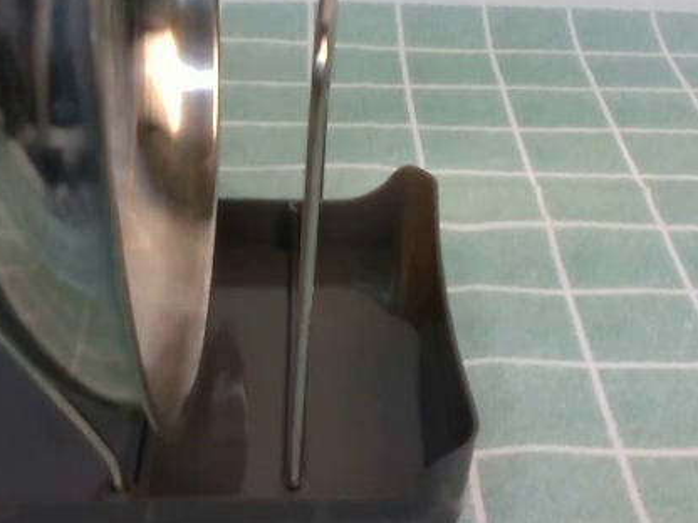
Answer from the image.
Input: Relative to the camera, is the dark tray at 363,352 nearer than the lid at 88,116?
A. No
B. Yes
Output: A
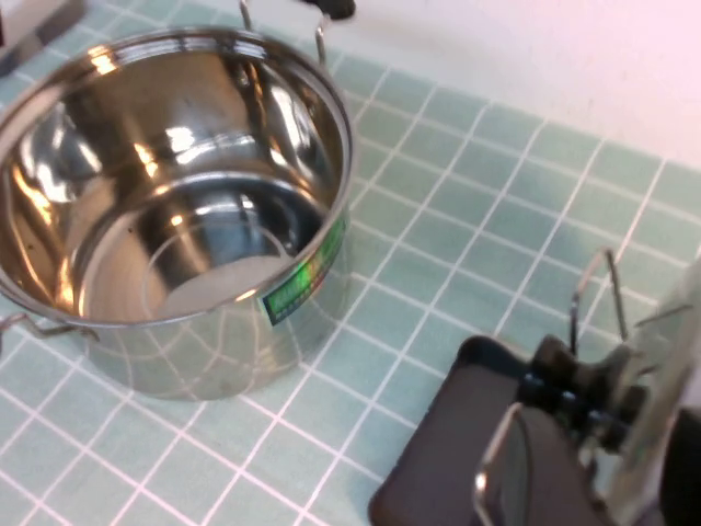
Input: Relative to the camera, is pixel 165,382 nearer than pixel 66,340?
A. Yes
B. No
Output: A
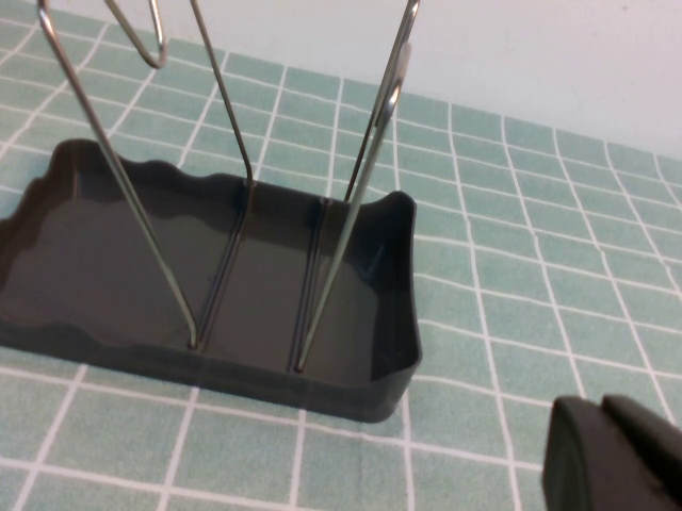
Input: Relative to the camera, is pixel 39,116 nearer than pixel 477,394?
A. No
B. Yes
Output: A
